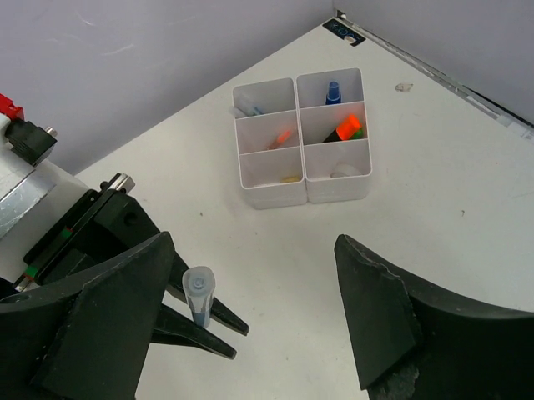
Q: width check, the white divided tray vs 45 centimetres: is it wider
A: Nope.
